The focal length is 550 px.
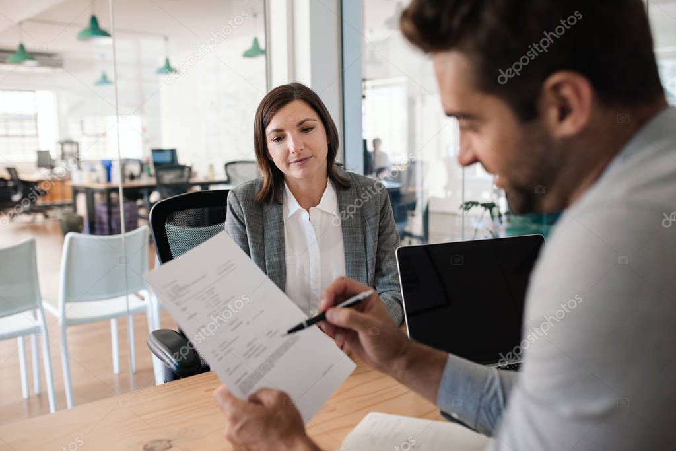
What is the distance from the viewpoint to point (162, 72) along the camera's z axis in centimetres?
307

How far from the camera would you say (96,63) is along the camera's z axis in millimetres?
2812

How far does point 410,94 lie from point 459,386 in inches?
101

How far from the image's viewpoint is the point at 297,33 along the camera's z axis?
3.26m

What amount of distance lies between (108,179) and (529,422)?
284 centimetres

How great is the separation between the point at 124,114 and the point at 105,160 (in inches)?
10.5

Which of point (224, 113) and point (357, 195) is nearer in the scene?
point (357, 195)

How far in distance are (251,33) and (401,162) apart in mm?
1217

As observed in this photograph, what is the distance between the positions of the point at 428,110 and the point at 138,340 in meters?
2.17

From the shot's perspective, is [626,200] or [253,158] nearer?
[626,200]

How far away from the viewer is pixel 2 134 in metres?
2.57

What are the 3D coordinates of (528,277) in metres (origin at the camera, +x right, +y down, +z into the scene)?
(0.44, 0.12, 1.28)

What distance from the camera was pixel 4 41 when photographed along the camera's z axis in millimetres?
2580

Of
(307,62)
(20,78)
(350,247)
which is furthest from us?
(307,62)

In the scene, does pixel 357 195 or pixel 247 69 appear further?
pixel 247 69

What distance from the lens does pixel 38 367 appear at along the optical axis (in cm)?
282

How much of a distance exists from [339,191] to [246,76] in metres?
1.70

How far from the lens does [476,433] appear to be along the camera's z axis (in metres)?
0.97

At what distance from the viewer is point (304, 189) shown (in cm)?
198

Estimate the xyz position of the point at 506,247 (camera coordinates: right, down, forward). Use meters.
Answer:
(0.40, 0.05, 1.30)

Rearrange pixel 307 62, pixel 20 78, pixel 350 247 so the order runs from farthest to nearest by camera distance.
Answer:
pixel 307 62 > pixel 20 78 > pixel 350 247

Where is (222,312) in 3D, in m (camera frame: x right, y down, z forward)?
(-0.16, 0.12, 0.75)

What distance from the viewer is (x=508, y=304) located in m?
1.25
